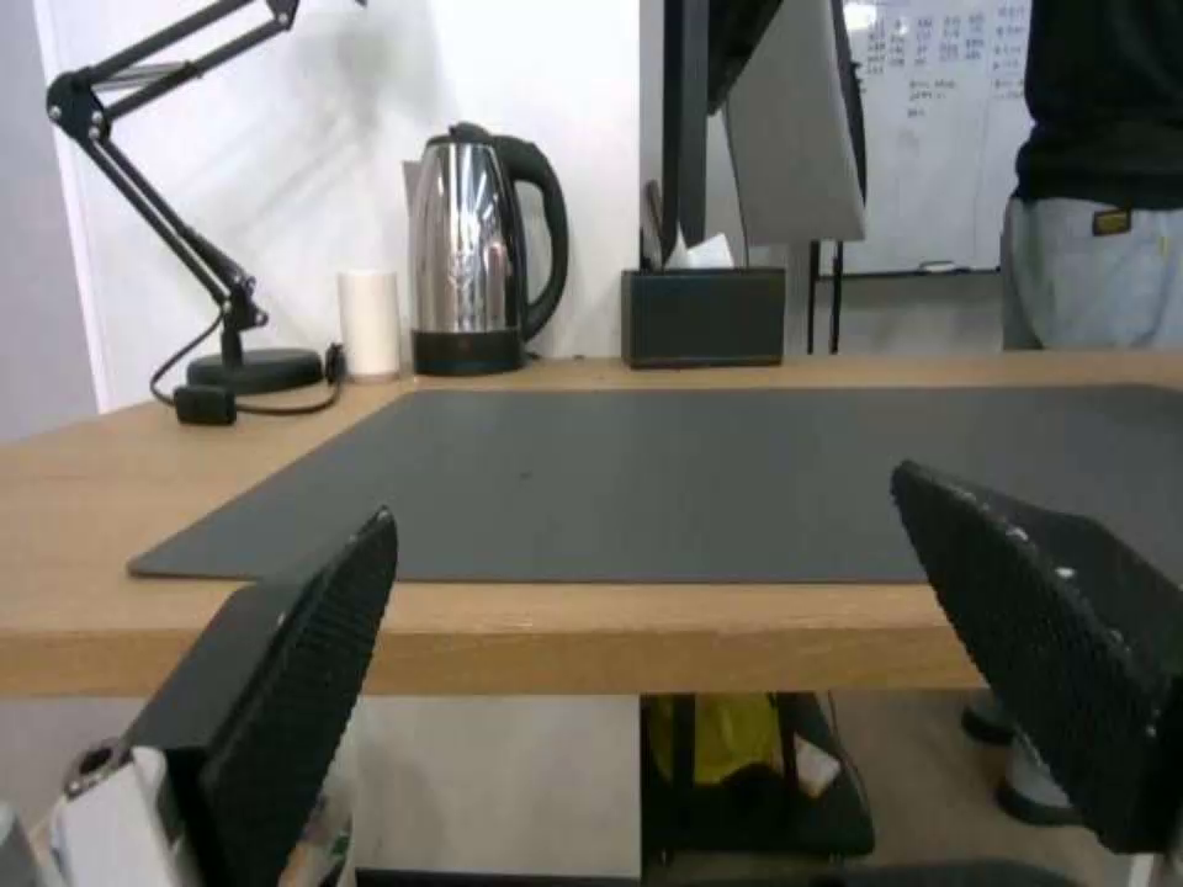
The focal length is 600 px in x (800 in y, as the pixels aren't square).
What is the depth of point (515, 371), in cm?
77.5
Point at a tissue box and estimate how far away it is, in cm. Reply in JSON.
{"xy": [688, 318], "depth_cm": 74.7}
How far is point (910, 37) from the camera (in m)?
2.476
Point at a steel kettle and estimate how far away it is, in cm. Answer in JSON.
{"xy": [478, 318], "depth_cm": 72.6}
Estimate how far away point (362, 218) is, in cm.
84.9
